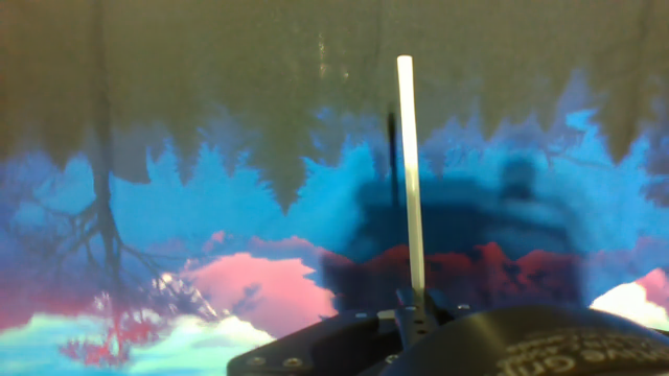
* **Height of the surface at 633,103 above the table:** 0.0 cm
